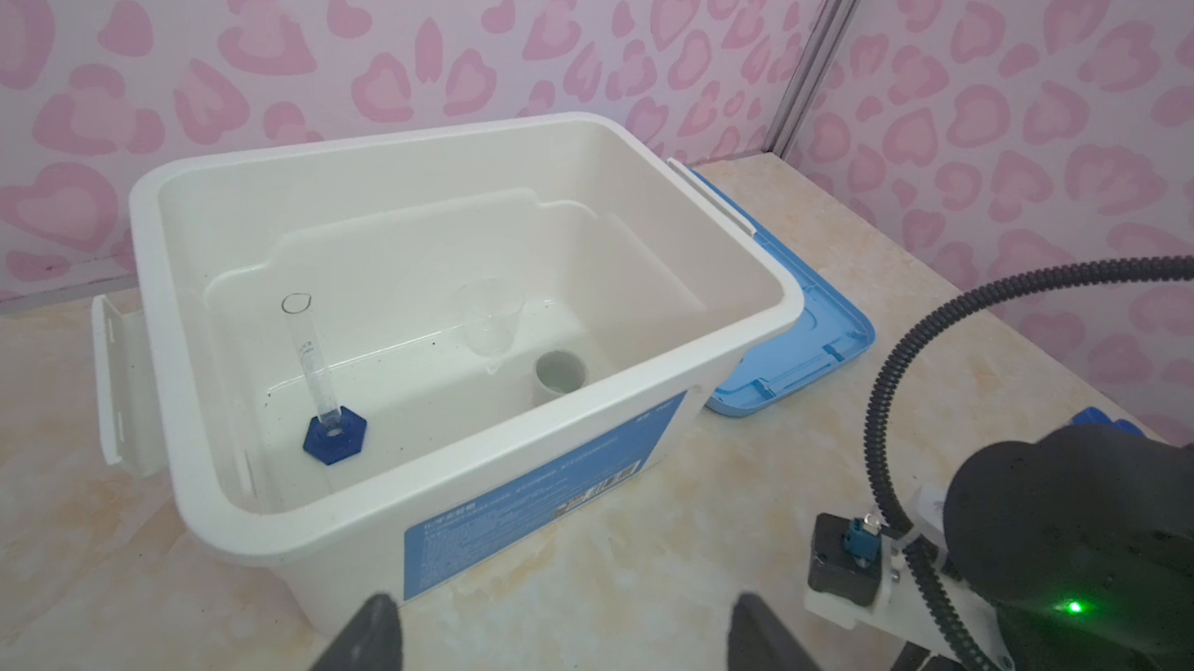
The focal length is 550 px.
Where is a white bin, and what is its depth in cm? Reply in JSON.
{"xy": [271, 526], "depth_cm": 18.1}
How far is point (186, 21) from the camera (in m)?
0.406
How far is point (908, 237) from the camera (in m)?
0.790
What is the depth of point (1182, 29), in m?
0.536
